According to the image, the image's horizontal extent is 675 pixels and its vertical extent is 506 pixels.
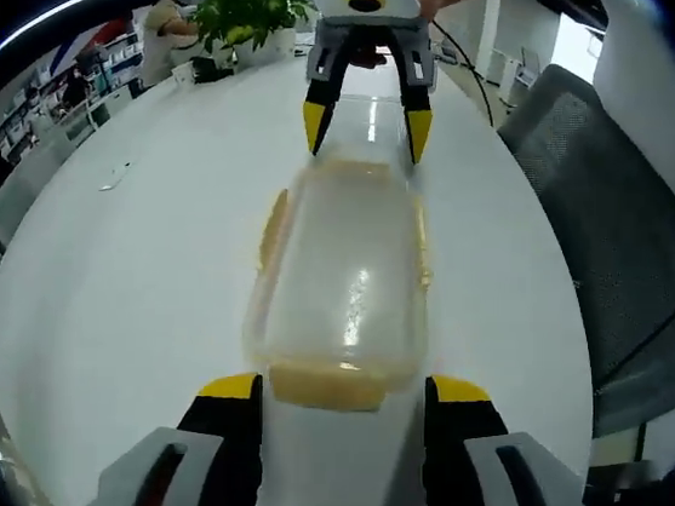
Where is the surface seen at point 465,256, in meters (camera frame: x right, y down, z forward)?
(0.101, 0.002, 0.184)

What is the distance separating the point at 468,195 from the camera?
0.741 feet

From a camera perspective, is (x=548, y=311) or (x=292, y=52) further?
(x=292, y=52)

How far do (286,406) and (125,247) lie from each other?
22.4 centimetres

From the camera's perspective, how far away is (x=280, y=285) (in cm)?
17.1

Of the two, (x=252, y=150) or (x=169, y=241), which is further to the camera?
(x=252, y=150)

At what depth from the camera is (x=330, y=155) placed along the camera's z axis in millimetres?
262

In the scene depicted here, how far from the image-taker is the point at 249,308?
0.532ft

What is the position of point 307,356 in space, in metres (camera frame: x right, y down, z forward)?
(-0.018, 0.061, 0.142)

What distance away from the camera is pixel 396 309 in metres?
0.160

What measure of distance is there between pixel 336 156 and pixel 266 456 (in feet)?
0.880

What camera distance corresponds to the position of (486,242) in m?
0.192

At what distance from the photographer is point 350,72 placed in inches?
19.08

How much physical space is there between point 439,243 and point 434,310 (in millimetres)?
58

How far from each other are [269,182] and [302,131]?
0.350 feet

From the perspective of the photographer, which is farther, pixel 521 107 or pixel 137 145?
pixel 137 145

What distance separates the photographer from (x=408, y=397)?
0.127 metres

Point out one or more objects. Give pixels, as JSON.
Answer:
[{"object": "broad white desk", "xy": [119, 263]}, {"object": "potted plant", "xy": [247, 11]}, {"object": "clear container", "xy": [339, 285]}]
